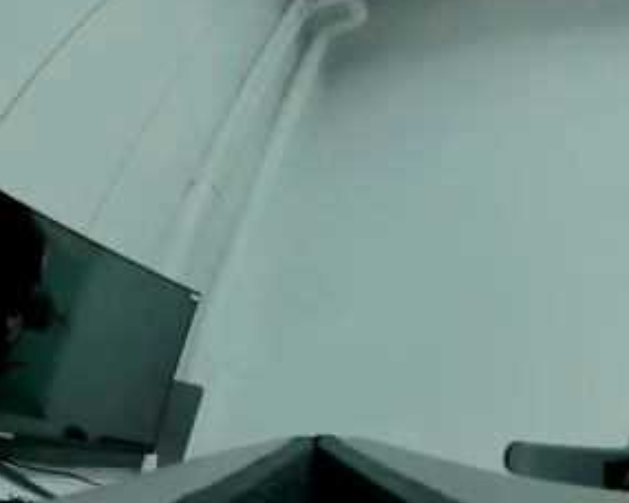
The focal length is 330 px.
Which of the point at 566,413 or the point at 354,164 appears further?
the point at 354,164

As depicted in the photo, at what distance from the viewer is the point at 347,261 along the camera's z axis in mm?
1146

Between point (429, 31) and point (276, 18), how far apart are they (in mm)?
806

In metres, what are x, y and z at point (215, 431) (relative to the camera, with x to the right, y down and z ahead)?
(-0.341, 0.605, 1.004)

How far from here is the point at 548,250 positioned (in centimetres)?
83.7

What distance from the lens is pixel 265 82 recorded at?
46.02 inches

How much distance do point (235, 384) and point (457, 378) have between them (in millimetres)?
747

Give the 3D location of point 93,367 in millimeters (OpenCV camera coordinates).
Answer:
(-401, 202, 515)

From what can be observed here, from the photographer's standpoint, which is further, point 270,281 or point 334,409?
point 270,281

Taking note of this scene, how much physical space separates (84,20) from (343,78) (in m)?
1.297

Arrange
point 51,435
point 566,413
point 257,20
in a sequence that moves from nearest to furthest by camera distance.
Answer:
point 51,435 → point 566,413 → point 257,20

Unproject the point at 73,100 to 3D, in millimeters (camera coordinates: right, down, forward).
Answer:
(-579, -379, 683)

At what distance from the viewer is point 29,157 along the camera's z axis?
60.5 cm

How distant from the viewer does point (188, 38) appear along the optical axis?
95.9cm

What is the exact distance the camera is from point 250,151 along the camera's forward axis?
1.215 m

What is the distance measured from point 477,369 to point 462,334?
10.6 cm

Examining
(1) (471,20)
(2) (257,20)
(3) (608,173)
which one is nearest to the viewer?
(3) (608,173)

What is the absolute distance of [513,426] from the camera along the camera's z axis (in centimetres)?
68.2

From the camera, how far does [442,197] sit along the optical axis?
1084 millimetres

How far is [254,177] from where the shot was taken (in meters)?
1.182

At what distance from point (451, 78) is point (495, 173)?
1.905 ft

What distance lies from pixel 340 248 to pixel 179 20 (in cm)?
93.1

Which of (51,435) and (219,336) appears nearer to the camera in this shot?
(51,435)
